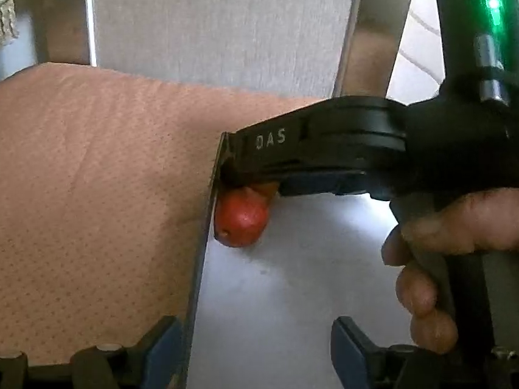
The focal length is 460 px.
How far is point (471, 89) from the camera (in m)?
0.135
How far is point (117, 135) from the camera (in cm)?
35.1
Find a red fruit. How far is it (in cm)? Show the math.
Position in the image: (243, 208)
Edges: (241, 188), (241, 247)
Size in pixels = 247 - 188 = 59 px
Real size ≈ 3.4 cm
Depth = focal length * real size / size in pixels = 460 * 3.4 / 59 = 26.5 cm
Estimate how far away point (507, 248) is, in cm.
14.3
